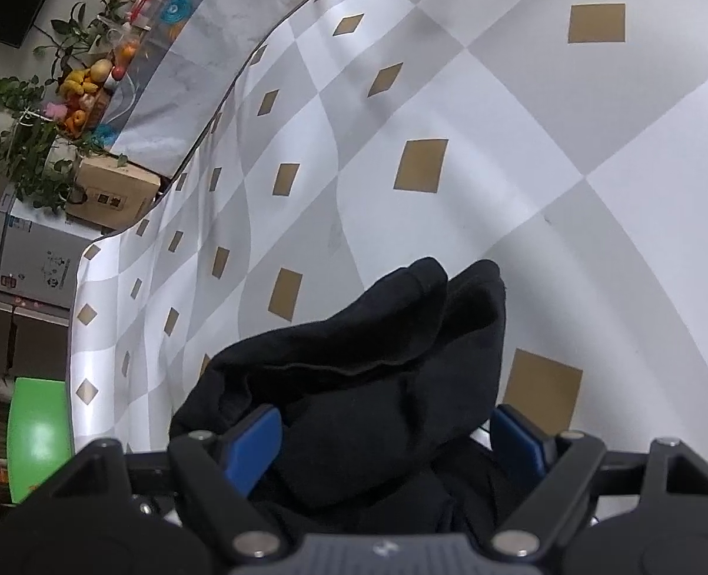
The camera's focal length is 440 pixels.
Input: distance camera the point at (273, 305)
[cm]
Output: approximately 41.4 cm
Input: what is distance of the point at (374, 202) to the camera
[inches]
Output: approximately 13.6 in
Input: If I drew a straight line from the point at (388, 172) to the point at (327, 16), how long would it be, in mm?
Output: approximately 435 mm
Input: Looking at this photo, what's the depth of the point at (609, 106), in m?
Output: approximately 0.216 m
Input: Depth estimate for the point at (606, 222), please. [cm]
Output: approximately 20.6 cm
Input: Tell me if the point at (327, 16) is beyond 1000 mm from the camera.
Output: no
